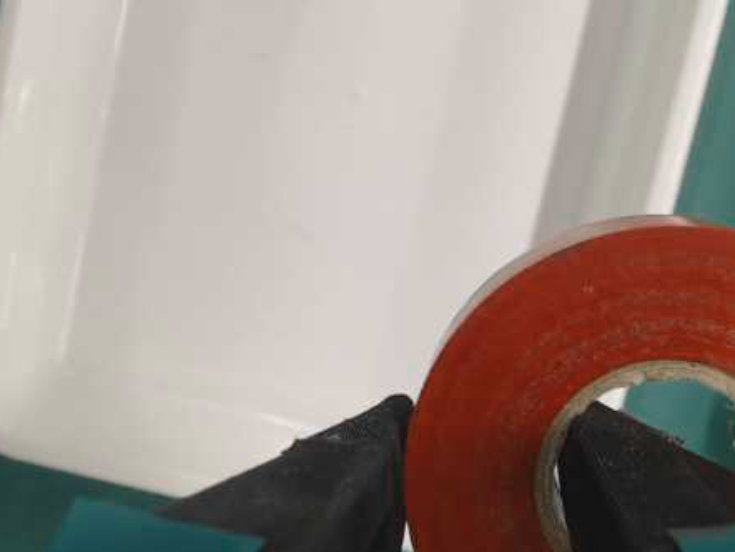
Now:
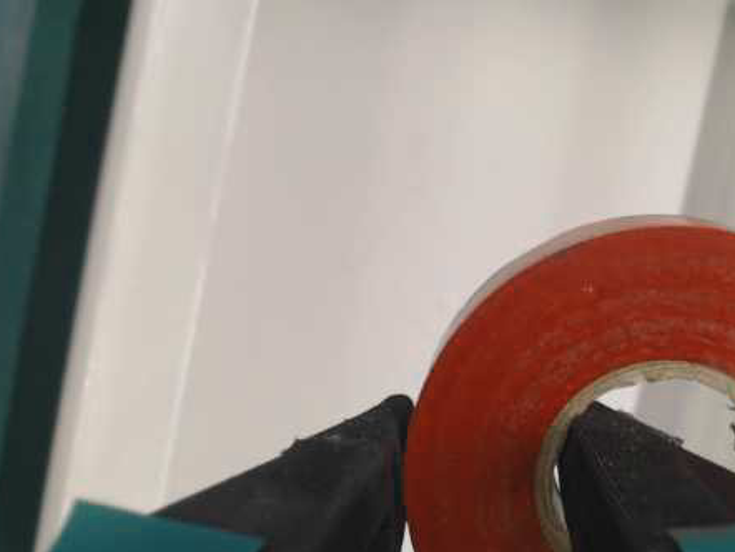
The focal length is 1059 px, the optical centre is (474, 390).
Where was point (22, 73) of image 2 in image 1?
out of view
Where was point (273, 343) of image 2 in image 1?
[185, 131]
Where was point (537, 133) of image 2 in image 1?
out of view
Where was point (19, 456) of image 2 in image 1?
out of view
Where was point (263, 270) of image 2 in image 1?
[175, 57]
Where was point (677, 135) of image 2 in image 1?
out of view
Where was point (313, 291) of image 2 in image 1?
[224, 80]
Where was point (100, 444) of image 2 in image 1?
[9, 220]
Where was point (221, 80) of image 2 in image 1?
out of view
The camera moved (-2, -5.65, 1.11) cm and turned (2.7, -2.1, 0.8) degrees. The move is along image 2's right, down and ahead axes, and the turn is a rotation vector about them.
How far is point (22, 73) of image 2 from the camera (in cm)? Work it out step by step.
Match in image 1: out of view, so can't triangulate
Estimated depth ≈ 37.0 cm
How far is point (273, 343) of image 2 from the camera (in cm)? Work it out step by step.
Match in image 1: (185, 131)
Lens distortion: small
Without the rotation = (185, 131) rotated by (-2.7, 2.1, -0.8) degrees = (226, 189)
Parallax in y = 189 − 343 = -154 px
Pixels from centre = 189 − 390 = -201 px
Depth = (focal length × move down − pixels from centre × move ahead) / parallax = (1059 × (-5.65) − (-201) × 1.11) / (-154) = (-5983.35 − (-223.11)) / (-154) = -5760.24 / (-154) = 37.4 cm
